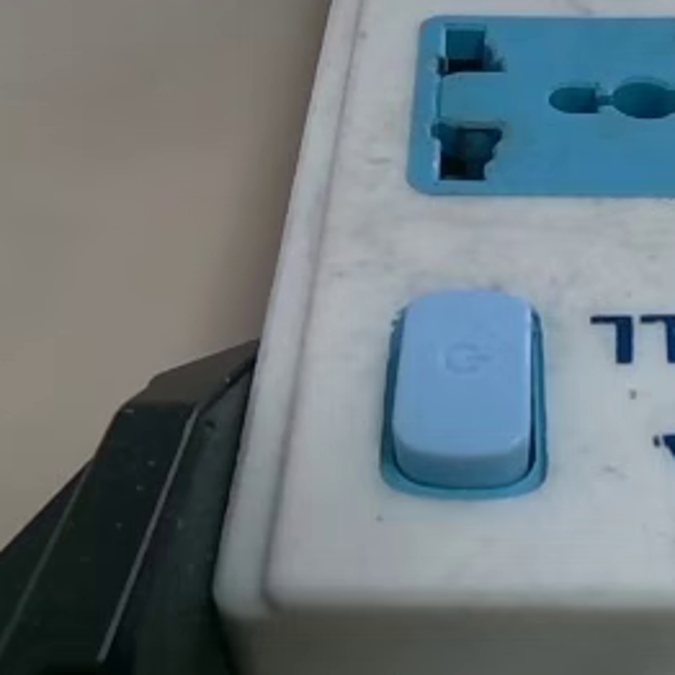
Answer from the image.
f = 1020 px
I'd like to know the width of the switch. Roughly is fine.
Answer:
0.01 m
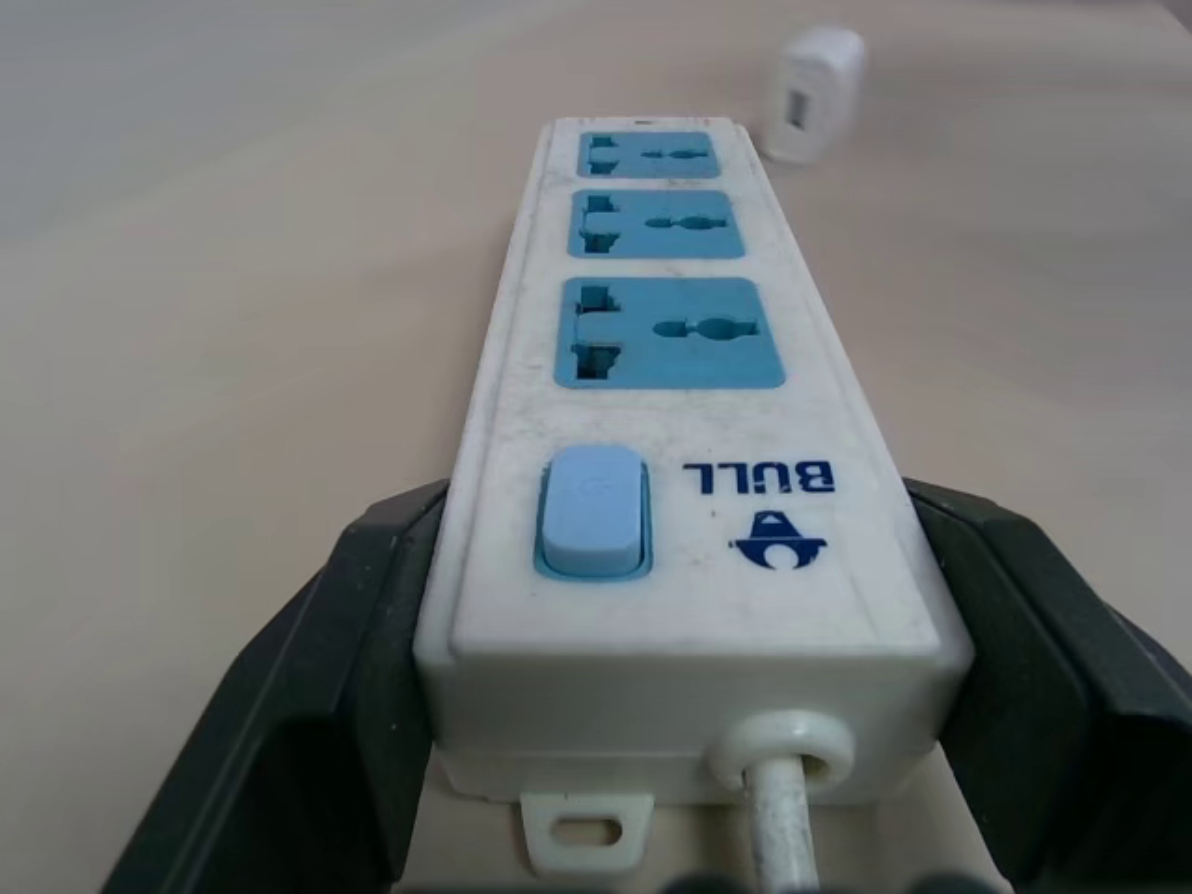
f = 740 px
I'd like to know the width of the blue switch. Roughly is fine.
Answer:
0.01 m
